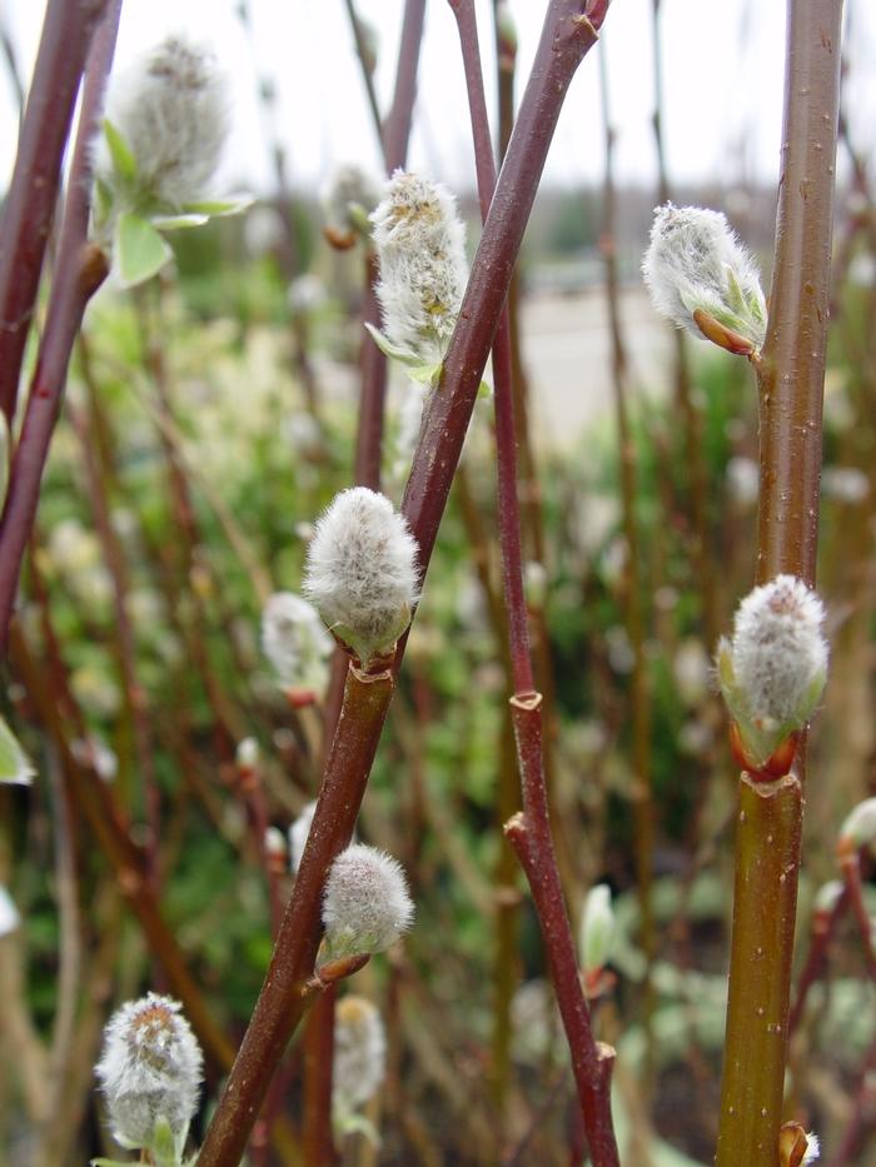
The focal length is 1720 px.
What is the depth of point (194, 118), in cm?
24.9
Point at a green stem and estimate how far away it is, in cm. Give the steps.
Pixel: (758, 969)
Opposite edges: (747, 1165), (774, 782)
Span in the image = √((774 - 747)² + (1165 - 782)²) = 384 px
Real span ≈ 4.6 cm
Distance = focal length × real span / span in the image = 1720 × 4.6 / 384 = 20.6 cm
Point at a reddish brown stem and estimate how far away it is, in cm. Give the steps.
Pixel: (528, 701)
Opposite edges: (458, 0), (598, 1165)
Span in the image = √((598 - 458)² + (1165 - 0)²) = 1173 px
Real span ≈ 15.5 cm
Distance = focal length × real span / span in the image = 1720 × 15.5 / 1173 = 22.7 cm
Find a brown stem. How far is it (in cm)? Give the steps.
Pixel: (426, 525)
Opposite edges: (224, 1165), (575, 0)
Span in the image = √((575 - 224)² + (1165 - 0)²) = 1217 px
Real span ≈ 15.0 cm
Distance = focal length × real span / span in the image = 1720 × 15.0 / 1217 = 21.2 cm
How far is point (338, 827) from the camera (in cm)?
21.4
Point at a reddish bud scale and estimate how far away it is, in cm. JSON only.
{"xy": [771, 762], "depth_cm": 20.3}
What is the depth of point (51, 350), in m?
0.24
